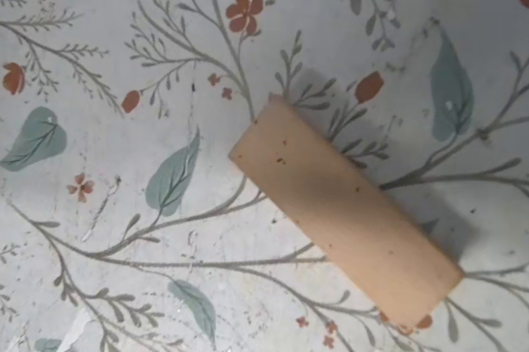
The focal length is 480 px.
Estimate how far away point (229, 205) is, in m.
0.169
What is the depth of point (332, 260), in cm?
14.6
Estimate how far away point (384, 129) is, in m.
0.152
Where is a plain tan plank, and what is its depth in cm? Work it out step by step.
Pixel: (346, 212)
Edge pixels: (254, 122), (437, 307)
Span in the image = √((437 − 254)² + (307 − 122)²) = 260 px
True span ≈ 7.5 cm
Depth = focal length × true span ÷ span in the image = 480 × 7.5 ÷ 260 = 13.8 cm
